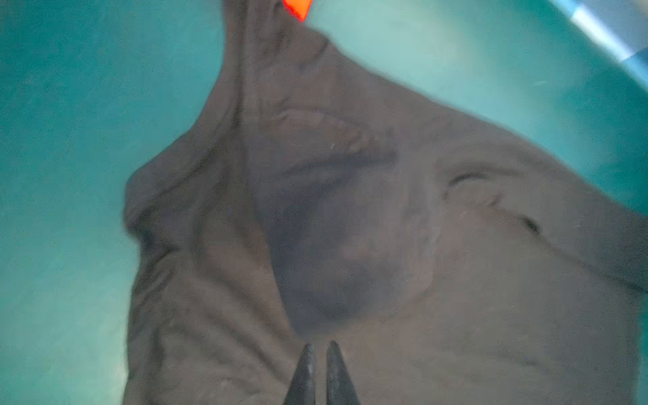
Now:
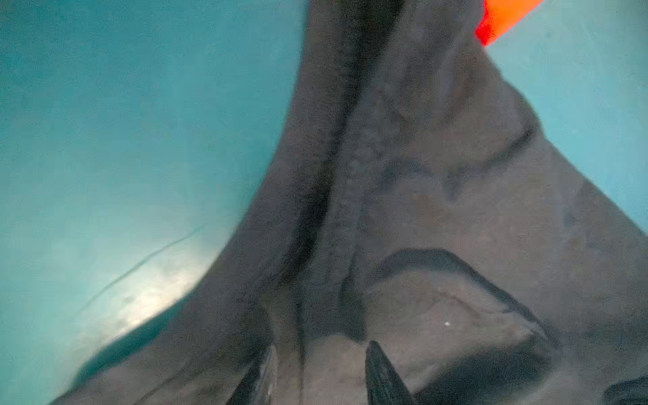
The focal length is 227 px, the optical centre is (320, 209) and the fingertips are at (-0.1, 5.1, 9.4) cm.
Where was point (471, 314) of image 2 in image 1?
[337, 131]
